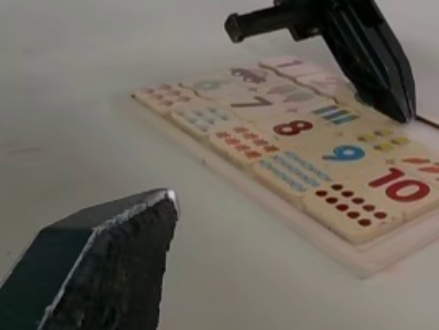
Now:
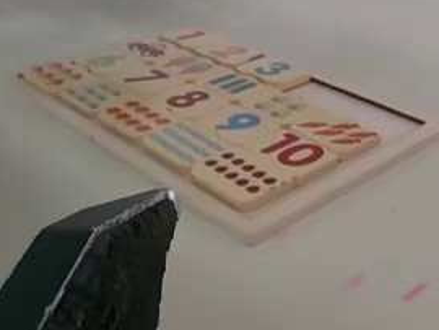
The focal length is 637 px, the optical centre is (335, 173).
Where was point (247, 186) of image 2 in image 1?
[359, 219]
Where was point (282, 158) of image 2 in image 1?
[389, 193]
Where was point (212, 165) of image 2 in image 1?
[322, 195]
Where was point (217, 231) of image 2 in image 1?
[331, 262]
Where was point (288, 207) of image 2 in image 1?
[398, 242]
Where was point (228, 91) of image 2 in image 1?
[331, 122]
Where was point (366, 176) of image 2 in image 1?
out of view
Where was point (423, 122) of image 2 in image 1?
out of view
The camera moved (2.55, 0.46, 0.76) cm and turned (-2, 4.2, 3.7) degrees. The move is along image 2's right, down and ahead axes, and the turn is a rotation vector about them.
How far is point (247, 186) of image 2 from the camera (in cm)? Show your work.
Same point in image 1: (359, 219)
Lens distortion: small
Corrected for the turn = (359, 219) rotated by (2, -4.2, -3.7) degrees = (315, 197)
Shift in x = 315 - 247 = 68 px
Pixels from centre = 315 - 335 = -20 px
Depth = (focal length * move right - pixels from centre * move ahead) / shift = (637 * 2.55 - (-20) * 0.76) / 68 = (1624.35 - (-15.2)) / 68 = 1639.55 / 68 = 24.1 cm
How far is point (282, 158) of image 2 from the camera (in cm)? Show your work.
Same point in image 1: (389, 193)
Lens distortion: small
Corrected for the turn = (389, 193) rotated by (2, -4.2, -3.7) degrees = (343, 169)
Shift in x = 343 - 282 = 61 px
Pixels from centre = 343 - 335 = 8 px
Depth = (focal length * move right - pixels from centre * move ahead) / shift = (637 * 2.55 - 8 * 0.76) / 61 = (1624.35 - 6.08) / 61 = 1618.27 / 61 = 26.5 cm
